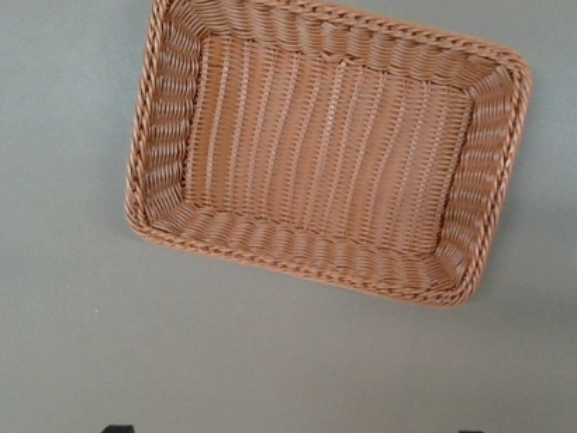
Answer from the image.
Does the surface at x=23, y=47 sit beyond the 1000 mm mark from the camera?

no

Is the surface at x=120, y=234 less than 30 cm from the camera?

no

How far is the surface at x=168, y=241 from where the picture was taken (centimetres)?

Somewhere near 53.6 cm.

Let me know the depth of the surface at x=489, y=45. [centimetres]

47.2 cm or so.

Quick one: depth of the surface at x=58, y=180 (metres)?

Its depth is about 0.596 m.

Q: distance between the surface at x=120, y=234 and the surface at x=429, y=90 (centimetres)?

Straight line: 35.5 cm.

